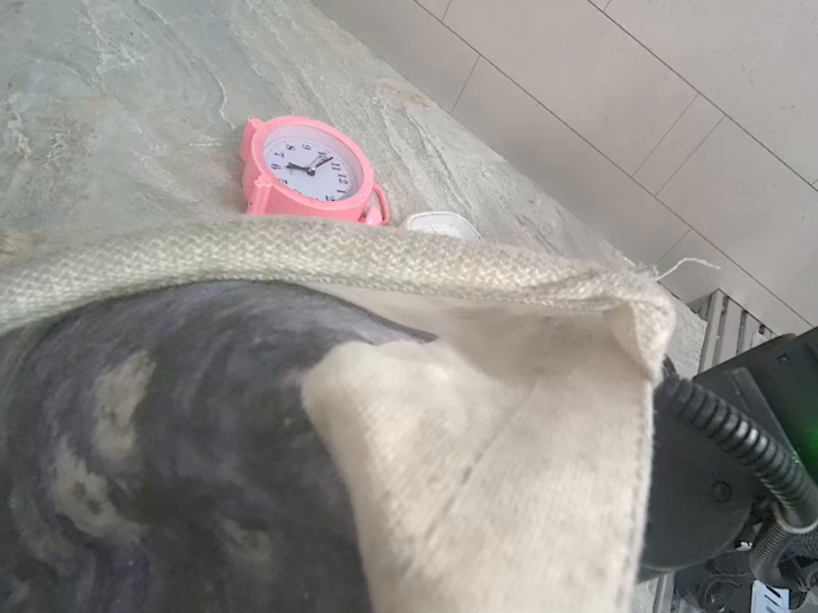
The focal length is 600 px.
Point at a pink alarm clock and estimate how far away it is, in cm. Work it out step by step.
Location: (303, 162)
Edges: (243, 162), (373, 174)
Size in pixels = sqrt((373 - 243)^2 + (174 - 162)^2) = 131 px
True size ≈ 10.7 cm
Depth = focal length * true size / size in pixels = 600 * 10.7 / 131 = 49.0 cm
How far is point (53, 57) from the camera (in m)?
0.484
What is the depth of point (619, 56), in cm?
66.2
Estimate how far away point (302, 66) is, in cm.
63.0
